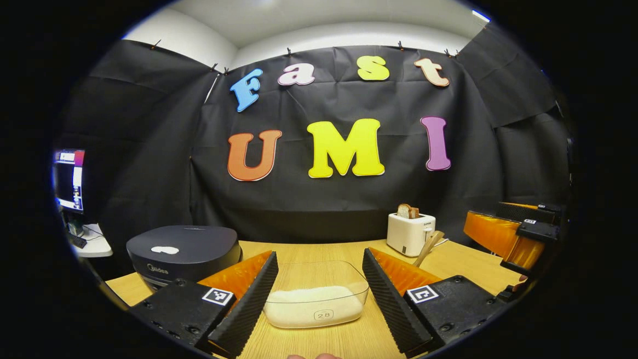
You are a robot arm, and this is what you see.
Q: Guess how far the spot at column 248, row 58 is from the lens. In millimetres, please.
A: roughly 1245 millimeters
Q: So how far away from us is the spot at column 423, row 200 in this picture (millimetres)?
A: roughly 675 millimeters
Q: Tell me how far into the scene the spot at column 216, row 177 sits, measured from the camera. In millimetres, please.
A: roughly 816 millimeters
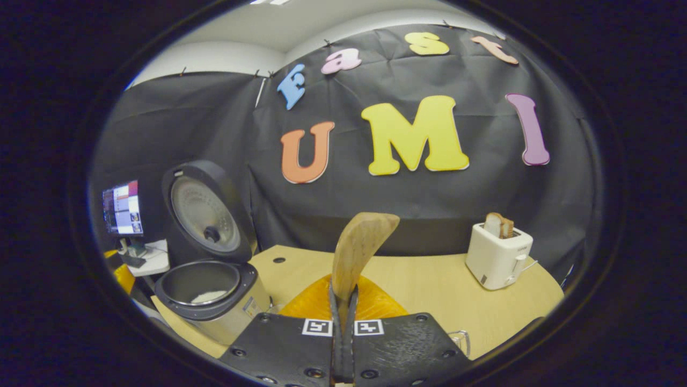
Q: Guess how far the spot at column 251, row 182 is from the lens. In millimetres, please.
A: roughly 1014 millimeters
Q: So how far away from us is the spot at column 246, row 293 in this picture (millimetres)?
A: roughly 218 millimeters
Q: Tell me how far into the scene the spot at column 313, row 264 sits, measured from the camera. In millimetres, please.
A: roughly 634 millimeters
